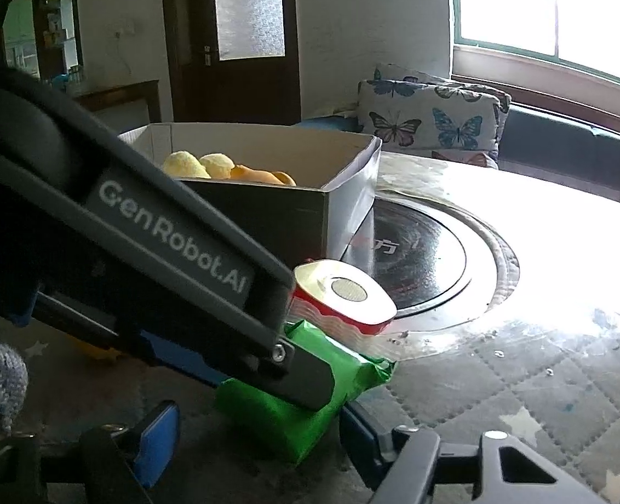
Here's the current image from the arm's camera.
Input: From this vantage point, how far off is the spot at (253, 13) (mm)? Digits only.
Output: 2279
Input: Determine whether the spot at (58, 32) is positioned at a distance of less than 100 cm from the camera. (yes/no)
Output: no
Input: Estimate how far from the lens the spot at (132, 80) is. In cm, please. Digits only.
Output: 239.9
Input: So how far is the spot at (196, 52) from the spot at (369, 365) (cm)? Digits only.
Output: 271.9
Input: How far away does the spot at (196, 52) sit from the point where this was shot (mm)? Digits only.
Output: 2397
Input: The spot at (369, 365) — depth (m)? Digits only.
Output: 0.174
